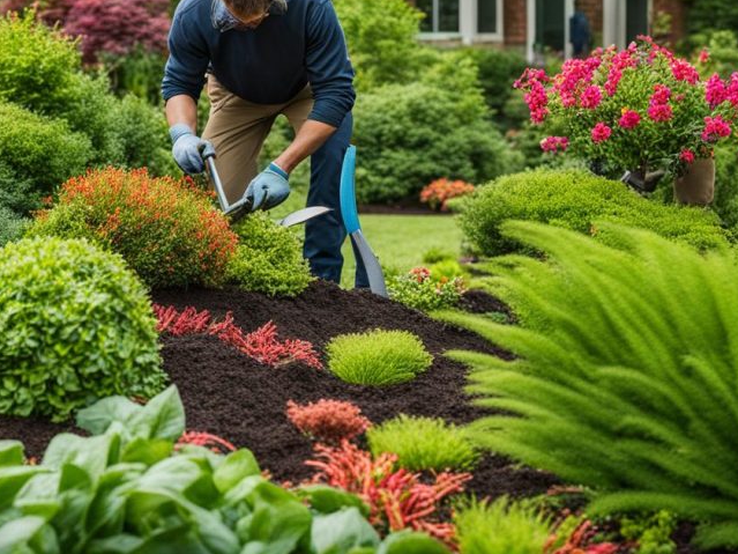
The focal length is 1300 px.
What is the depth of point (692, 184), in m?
7.422
